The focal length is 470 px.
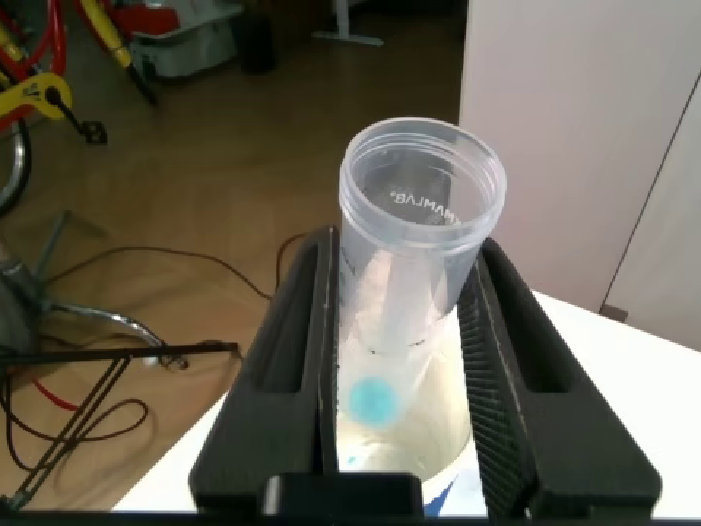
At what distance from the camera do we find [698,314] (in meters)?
1.028

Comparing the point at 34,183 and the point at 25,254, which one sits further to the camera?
the point at 34,183

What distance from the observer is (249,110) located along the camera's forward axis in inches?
93.01

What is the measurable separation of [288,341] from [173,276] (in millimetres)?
1522

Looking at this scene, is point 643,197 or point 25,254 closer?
point 643,197

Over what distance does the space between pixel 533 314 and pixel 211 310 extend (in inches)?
53.62

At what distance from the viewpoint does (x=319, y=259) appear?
4.31 inches

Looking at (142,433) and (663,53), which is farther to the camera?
(142,433)

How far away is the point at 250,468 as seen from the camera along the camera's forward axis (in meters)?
0.066

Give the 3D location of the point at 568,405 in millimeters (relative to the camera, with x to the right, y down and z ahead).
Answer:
(35, 23, 75)

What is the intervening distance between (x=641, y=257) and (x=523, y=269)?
0.806 ft

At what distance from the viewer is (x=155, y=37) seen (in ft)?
8.784

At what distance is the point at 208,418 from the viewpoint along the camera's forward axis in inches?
10.25

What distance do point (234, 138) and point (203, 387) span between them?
136.0cm

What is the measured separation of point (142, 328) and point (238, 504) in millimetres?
1195

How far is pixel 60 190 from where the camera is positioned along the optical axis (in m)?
1.964

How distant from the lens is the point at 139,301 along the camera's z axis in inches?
56.46

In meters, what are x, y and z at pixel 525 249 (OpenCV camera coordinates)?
(0.394, -0.031, 1.066)

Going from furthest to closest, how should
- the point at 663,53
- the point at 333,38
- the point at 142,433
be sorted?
the point at 333,38, the point at 142,433, the point at 663,53

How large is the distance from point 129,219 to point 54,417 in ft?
2.760

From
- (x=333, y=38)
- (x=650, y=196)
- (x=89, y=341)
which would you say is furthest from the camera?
(x=333, y=38)

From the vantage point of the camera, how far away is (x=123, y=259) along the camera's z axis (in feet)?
5.240

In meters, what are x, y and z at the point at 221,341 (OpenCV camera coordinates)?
(-0.321, 0.195, 1.176)
